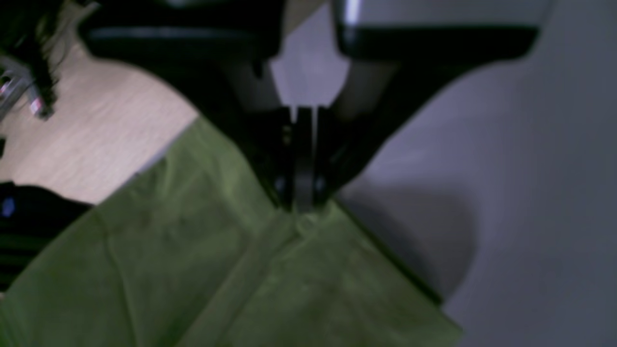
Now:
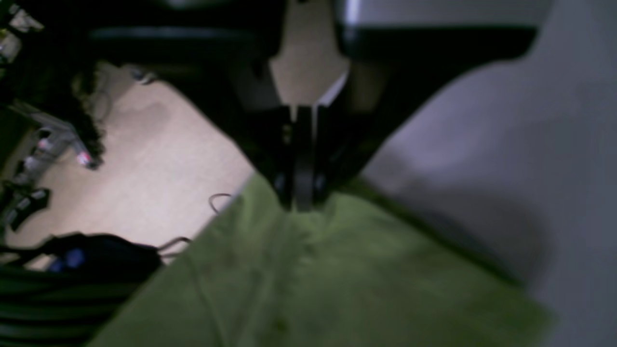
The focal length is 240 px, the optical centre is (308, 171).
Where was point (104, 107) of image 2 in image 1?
[62, 50]
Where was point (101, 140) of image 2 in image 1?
[54, 88]
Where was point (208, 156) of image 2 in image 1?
[170, 118]
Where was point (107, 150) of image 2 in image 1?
[59, 99]
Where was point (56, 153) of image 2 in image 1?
[13, 101]
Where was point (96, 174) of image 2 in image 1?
[46, 124]
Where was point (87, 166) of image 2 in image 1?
[38, 114]
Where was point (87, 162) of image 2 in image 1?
[39, 111]
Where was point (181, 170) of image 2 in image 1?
[139, 129]
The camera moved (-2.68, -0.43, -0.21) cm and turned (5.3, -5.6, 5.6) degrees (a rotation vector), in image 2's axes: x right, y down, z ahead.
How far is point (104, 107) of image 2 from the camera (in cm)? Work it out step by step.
Match in image 1: (62, 50)
Lens distortion: too large to triangulate
Depth by eye ≈ 152.4 cm
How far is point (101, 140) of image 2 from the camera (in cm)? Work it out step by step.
Match in image 1: (54, 88)
Lens distortion: too large to triangulate
Depth by eye ≈ 141.0 cm
